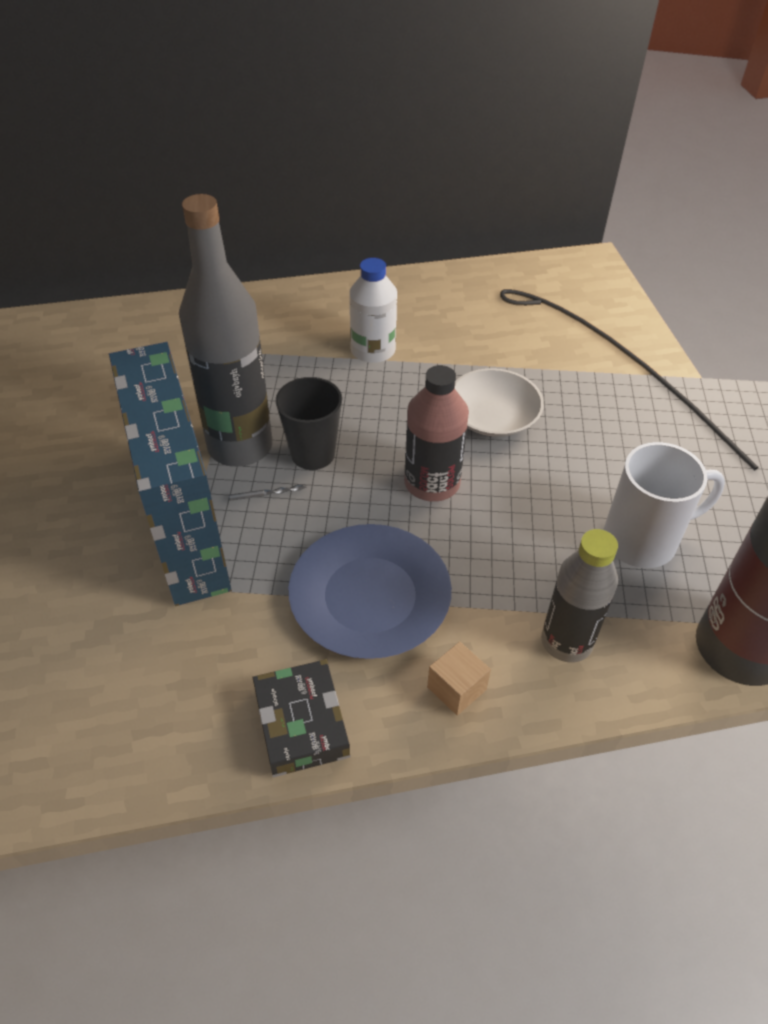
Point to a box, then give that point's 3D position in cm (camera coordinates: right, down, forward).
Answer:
[170,473], at (-18.0, -3.2, 71.8)

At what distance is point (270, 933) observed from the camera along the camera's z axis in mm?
1225

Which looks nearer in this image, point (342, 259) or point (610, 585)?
point (610, 585)

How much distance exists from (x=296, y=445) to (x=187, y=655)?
25.7cm

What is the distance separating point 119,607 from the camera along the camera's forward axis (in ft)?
2.75

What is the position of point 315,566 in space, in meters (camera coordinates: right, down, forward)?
(-0.069, 0.055, 0.857)

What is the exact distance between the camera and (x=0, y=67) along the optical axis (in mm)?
968

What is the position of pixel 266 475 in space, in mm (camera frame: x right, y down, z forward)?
(-131, -41, 952)

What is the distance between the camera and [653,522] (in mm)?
821

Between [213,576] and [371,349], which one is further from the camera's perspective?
[371,349]

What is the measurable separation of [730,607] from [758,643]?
0.04 m

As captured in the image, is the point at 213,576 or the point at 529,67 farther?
the point at 529,67

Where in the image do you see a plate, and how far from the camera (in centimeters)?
(370, 591), 84.8 centimeters

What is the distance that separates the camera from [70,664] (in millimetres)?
796

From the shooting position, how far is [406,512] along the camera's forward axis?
0.92 m

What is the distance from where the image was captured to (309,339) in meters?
1.11

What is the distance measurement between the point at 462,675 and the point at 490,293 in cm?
62.2

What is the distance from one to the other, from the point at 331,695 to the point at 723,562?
43.3 centimetres

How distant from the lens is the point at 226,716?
2.506ft
